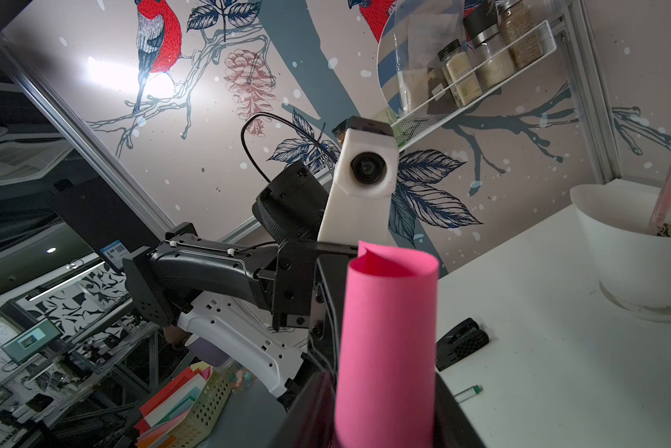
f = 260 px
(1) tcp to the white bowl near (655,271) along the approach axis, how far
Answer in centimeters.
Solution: 19.9
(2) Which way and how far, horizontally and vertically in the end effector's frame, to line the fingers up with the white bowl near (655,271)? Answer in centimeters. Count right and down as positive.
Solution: 33.0, 8.8
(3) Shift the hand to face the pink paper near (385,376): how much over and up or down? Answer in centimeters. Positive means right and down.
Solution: 0.3, -2.7
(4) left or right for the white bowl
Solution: right
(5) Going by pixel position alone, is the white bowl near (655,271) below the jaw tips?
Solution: no
